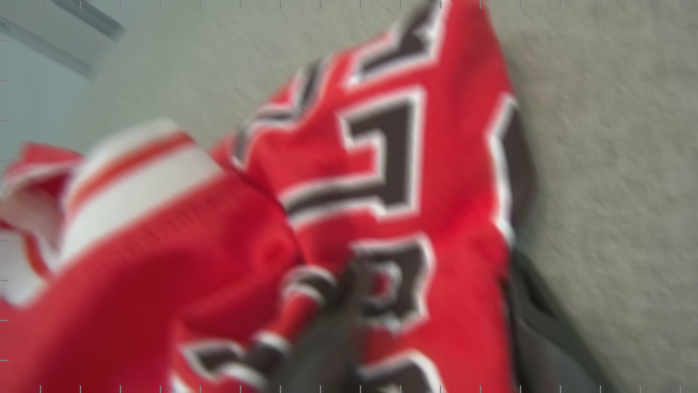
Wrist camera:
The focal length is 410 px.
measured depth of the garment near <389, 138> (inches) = 4.0
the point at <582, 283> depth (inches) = 3.1
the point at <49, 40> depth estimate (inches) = 33.6
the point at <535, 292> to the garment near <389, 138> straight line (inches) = 2.0
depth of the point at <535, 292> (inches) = 3.2
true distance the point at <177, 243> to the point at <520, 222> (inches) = 3.4
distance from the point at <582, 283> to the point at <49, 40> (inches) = 40.1
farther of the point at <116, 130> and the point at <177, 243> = point at <116, 130>
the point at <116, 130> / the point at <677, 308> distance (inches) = 13.7
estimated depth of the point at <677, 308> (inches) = 2.6
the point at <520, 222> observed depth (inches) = 3.7
